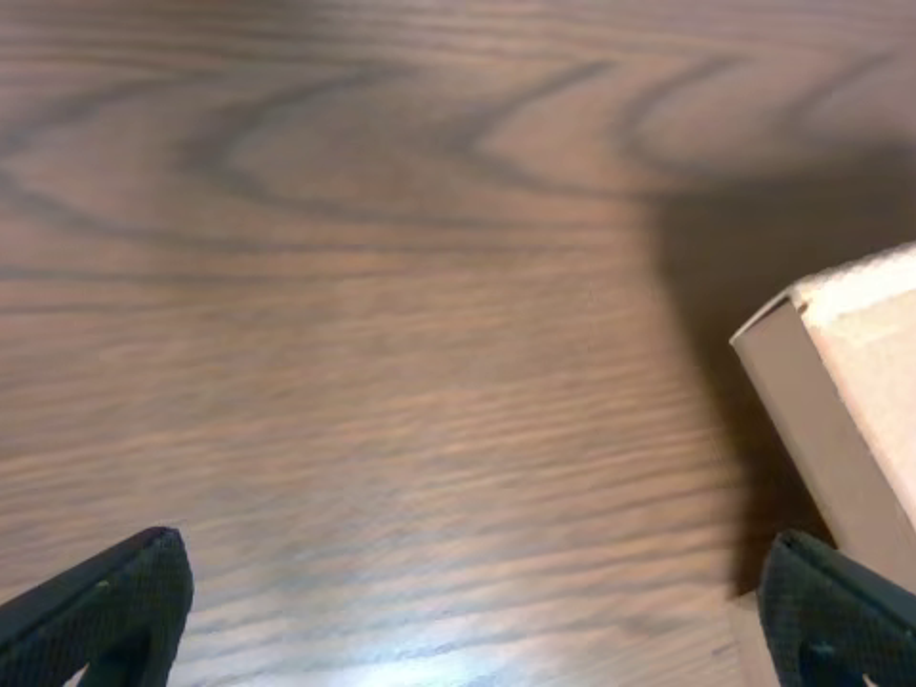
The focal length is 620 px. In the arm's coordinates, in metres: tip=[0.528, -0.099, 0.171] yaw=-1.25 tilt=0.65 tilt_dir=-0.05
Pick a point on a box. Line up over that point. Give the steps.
Box: pixel (909, 352)
Spot straight below the gripper: (353, 477)
Error right in the image ≈ 0.214 m
Error up in the image ≈ 0.054 m
Image right, in the arm's axes = (cos(yaw), sin(yaw)) = (cos(-1.25), sin(-1.25)) = (0.315, -0.949)
Image up, in the arm's axes = (-sin(yaw), cos(yaw)) = (0.949, 0.315)
Move = error right × image right + error up × image up = 0.214 × (0.315, -0.949) + 0.054 × (0.949, 0.315) = (0.119, -0.186) m
Goal = tip + move = (0.528, -0.099) + (0.119, -0.186) = (0.647, -0.285) m
Length of the move = √(0.119² + (-0.186)²) = 0.221 m
Lined up to begin with (within 0.02 m)? 0.221 ≥ 0.02, so no
